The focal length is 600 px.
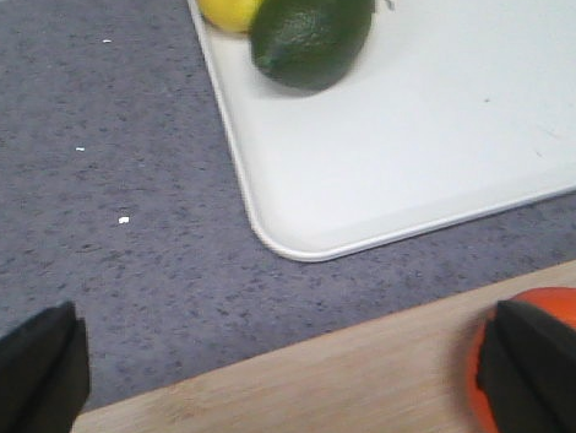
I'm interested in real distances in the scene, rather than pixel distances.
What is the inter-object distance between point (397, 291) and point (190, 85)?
19.5 cm

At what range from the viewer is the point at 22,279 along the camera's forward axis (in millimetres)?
321

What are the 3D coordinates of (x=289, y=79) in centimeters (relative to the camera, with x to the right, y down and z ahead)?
(0.1, -8.2, 35.6)

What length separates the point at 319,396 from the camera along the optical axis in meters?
0.267

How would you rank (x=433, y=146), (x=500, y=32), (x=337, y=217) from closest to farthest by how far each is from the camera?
1. (x=337, y=217)
2. (x=433, y=146)
3. (x=500, y=32)

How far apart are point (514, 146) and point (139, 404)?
0.248 meters

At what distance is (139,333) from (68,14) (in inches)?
10.52

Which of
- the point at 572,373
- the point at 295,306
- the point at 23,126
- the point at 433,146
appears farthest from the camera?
the point at 23,126

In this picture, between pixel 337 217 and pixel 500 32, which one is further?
pixel 500 32

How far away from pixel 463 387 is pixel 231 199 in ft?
0.519

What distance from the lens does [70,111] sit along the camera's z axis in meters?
0.388

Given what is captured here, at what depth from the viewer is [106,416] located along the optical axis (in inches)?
10.38

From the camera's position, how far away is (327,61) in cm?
34.9

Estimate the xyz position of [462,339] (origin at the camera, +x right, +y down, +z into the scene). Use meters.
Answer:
(0.080, 0.056, 0.278)

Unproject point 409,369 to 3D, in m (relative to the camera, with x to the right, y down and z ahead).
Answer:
(0.055, 0.068, 0.272)

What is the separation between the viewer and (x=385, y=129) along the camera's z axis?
36.5 centimetres

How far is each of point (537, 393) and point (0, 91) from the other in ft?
1.317

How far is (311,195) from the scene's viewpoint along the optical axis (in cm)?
34.0

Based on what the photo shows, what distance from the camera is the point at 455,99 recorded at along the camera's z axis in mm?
375

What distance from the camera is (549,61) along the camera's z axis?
1.280 feet

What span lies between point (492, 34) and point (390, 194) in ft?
0.501

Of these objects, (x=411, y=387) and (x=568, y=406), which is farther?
(x=411, y=387)

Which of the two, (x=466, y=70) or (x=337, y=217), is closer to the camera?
(x=337, y=217)
